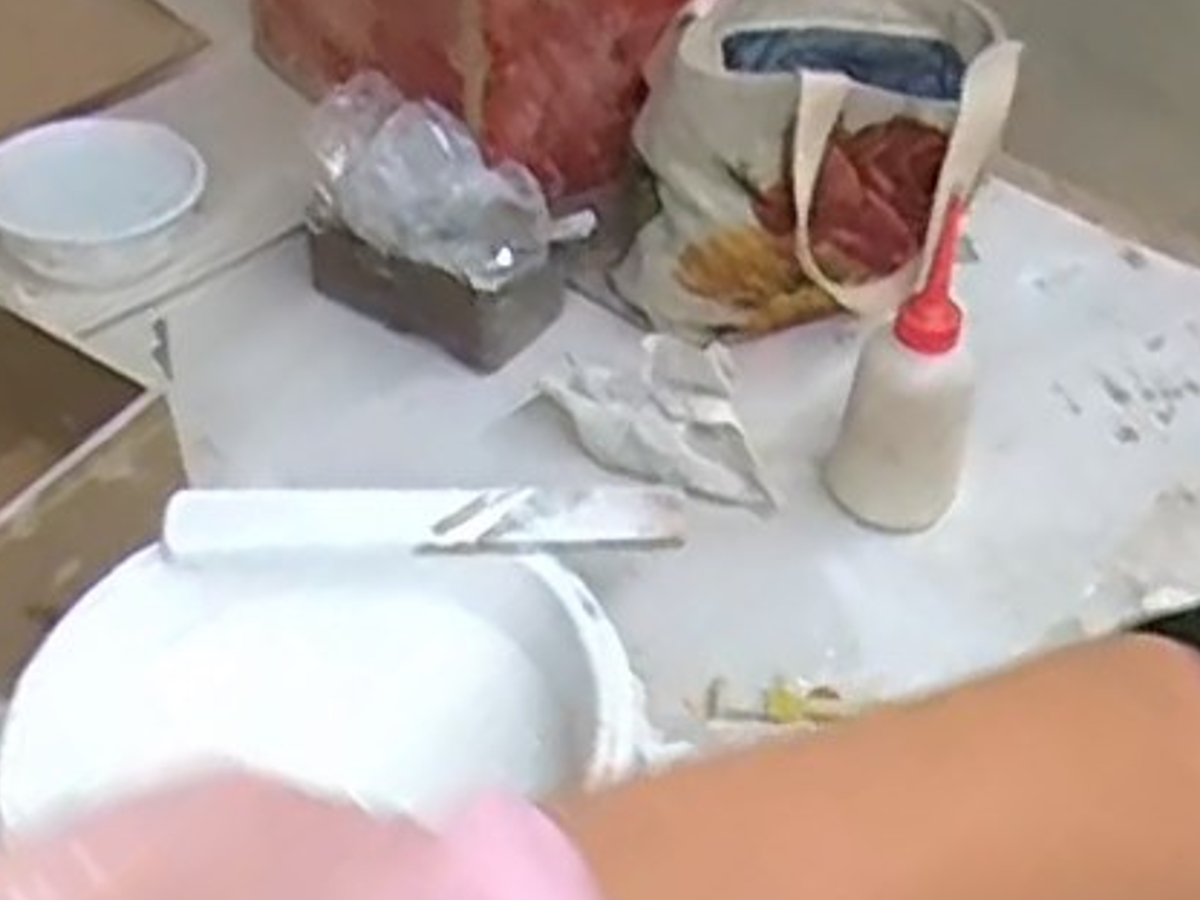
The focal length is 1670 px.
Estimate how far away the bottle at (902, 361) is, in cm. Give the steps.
Edges: (961, 200), (861, 525)
Actual size ≈ 15.7 cm
Apparent size = √((961 − 861)² + (525 − 200)²) = 340 px
Depth = focal length × actual size ÷ apparent size = 1670 × 15.7 ÷ 340 = 77.1 cm
